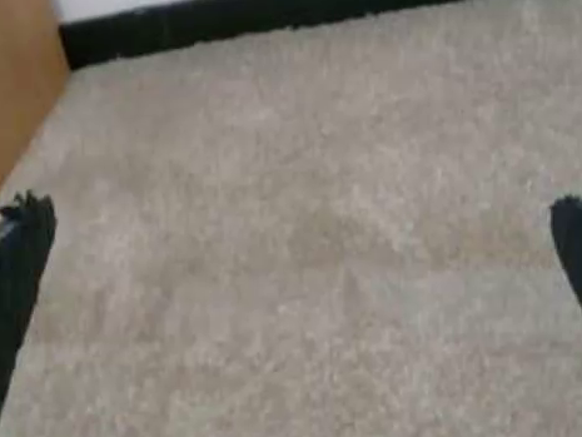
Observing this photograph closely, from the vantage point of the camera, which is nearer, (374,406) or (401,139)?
(374,406)

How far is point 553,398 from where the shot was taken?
36.3cm

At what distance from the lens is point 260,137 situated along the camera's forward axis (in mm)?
614

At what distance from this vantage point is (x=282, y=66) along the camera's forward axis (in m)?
0.70

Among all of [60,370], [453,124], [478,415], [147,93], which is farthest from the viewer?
[147,93]

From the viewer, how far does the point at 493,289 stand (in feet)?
1.39

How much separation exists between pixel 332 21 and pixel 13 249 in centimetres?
67.9

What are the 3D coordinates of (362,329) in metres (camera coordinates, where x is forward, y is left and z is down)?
(0.424, -0.048, 0.058)

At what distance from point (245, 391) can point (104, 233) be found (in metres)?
0.22

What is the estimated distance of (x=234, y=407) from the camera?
1.314ft

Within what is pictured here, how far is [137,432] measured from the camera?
1.318 feet

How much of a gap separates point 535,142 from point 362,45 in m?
0.23

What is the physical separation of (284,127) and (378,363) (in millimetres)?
264

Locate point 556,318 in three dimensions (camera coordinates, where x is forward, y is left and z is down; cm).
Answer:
(40.0, -16.9, 4.8)

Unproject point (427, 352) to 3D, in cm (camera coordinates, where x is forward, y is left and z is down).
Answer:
(40.1, -8.8, 6.5)

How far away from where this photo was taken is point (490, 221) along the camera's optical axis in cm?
47.0

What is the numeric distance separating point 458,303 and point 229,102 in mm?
340

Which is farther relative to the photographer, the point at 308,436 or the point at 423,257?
the point at 423,257

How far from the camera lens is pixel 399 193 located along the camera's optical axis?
513 millimetres

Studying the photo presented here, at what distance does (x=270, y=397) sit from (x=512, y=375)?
0.494 feet

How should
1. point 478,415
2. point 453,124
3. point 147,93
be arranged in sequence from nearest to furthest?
point 478,415 < point 453,124 < point 147,93

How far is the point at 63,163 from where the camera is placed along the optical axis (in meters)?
0.66
